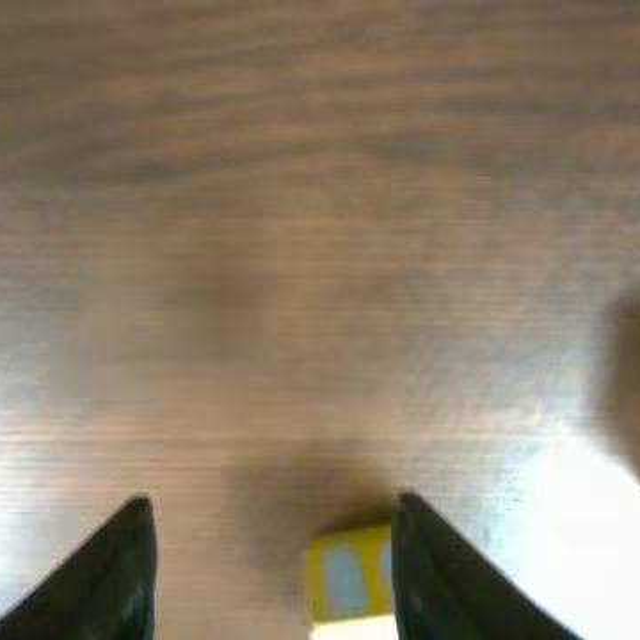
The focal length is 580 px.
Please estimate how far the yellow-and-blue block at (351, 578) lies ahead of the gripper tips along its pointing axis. Around 17 millimeters forward.
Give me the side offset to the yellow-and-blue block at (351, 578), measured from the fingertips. My estimate is 17 millimeters to the right.
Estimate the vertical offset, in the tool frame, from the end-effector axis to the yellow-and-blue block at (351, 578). It's 33 millimeters down.
